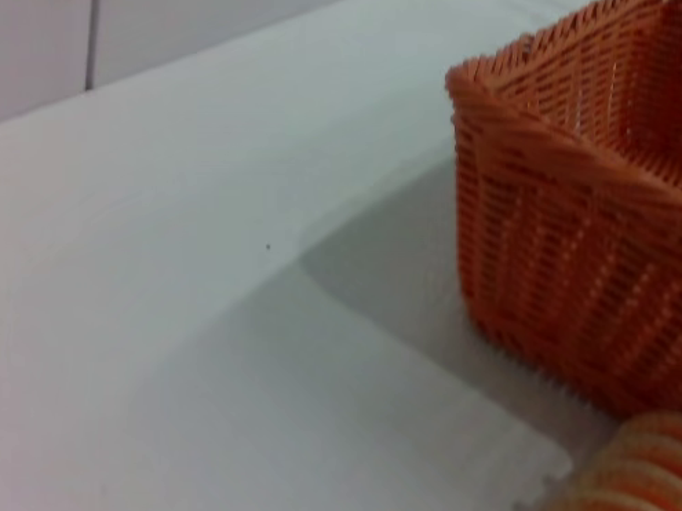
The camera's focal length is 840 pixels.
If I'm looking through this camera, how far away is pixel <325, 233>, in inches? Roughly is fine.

14 inches

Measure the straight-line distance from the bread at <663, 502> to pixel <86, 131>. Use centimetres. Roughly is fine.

28 centimetres

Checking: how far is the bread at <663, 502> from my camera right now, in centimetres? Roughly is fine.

23 centimetres

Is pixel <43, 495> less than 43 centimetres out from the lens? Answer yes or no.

Yes

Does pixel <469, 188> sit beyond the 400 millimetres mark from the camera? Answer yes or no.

No

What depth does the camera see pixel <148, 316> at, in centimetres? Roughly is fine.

29 centimetres

